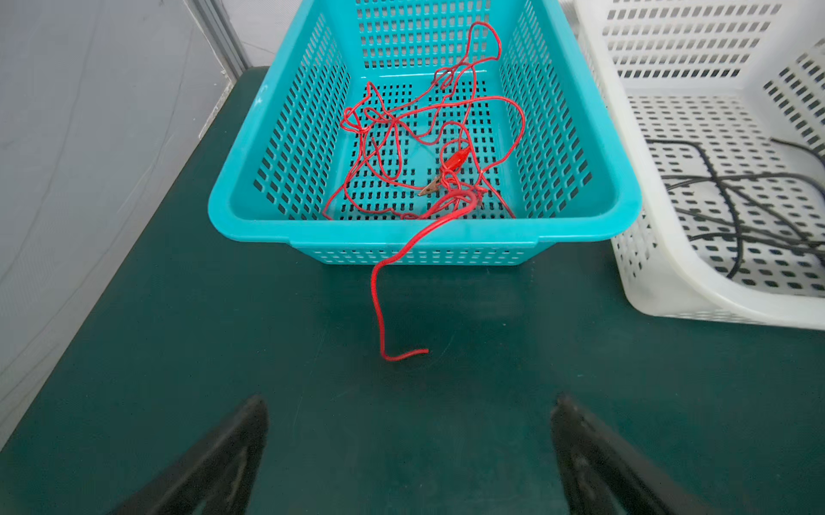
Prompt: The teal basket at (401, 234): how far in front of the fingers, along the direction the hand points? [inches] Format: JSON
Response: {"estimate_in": 3.4}

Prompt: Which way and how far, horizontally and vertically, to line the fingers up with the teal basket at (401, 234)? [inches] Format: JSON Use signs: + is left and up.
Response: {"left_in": 0.1, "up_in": 0.8}

